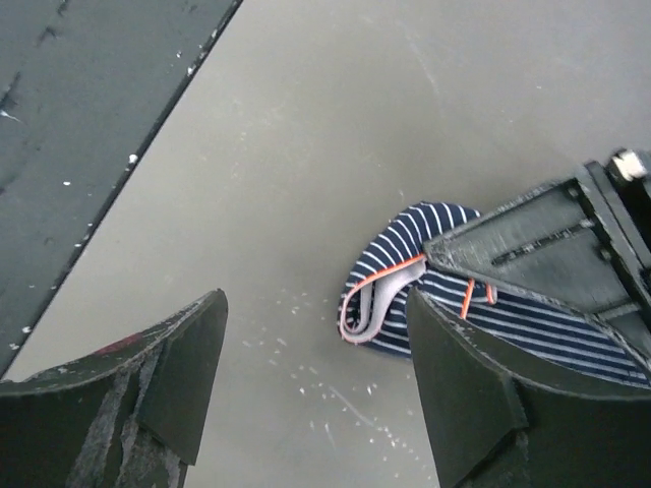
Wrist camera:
Q: Let me check the distance from the spot at (355, 397) to the spot at (407, 380).
[1] 34 mm
[2] 58 mm
A: [1]
Q: The spot at (600, 178) — depth?
[1] 164 mm
[2] 36 mm
[3] 352 mm
[4] 76 mm
A: [1]
Q: Which has more distance from the camera: the spot at (355, 397) or the spot at (635, 233)?
[1] the spot at (635, 233)
[2] the spot at (355, 397)
A: [2]
Q: Compute the depth of the spot at (467, 430) in camera coordinates.
[1] 46 mm
[2] 23 mm
[3] 91 mm
[4] 12 mm
A: [3]
Q: Need depth of the spot at (407, 380) from the camera.
[1] 60 mm
[2] 121 mm
[3] 245 mm
A: [3]
